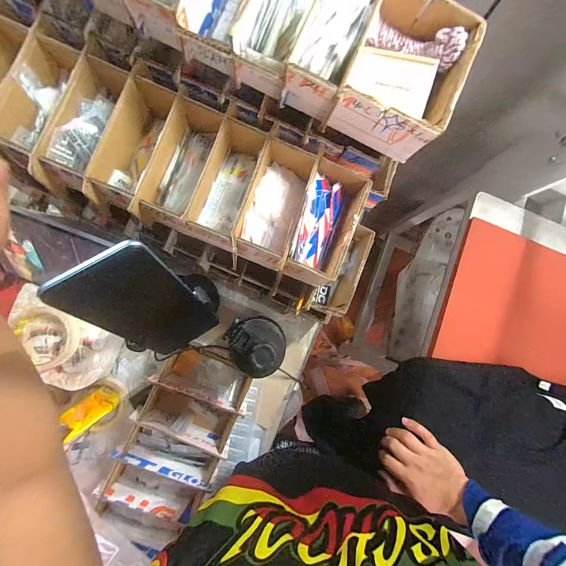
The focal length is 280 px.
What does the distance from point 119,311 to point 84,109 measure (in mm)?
304

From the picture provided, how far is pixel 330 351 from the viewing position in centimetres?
137.1

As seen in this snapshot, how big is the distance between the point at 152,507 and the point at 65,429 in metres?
0.20

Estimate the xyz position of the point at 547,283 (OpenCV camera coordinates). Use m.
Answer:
(0.501, 0.001, 0.526)

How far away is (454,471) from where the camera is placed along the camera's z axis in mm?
440

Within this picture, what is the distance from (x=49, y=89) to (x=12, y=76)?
4.3 cm

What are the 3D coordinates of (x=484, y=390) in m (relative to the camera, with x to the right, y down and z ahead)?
(0.351, 0.187, 0.485)

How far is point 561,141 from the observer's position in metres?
0.51

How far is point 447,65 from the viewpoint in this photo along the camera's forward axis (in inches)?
13.64

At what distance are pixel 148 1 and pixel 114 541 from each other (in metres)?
0.74

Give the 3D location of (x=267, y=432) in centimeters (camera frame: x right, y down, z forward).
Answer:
(-3.2, 30.5, 56.6)

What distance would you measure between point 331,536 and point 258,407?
31.6cm

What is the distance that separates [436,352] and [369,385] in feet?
0.61

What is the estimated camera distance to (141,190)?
0.35 m

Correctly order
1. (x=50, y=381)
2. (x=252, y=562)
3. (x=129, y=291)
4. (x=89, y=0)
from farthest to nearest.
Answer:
(x=50, y=381), (x=89, y=0), (x=129, y=291), (x=252, y=562)

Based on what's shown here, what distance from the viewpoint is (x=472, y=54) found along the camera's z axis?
1.070 ft

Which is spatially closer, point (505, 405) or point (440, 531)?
point (440, 531)

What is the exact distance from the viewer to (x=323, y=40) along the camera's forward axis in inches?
12.30

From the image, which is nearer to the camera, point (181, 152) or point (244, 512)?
point (244, 512)

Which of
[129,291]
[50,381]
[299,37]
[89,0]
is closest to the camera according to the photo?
[129,291]

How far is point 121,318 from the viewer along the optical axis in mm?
262

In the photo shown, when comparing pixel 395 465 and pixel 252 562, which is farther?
pixel 395 465

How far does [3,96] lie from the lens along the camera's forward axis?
0.34 m
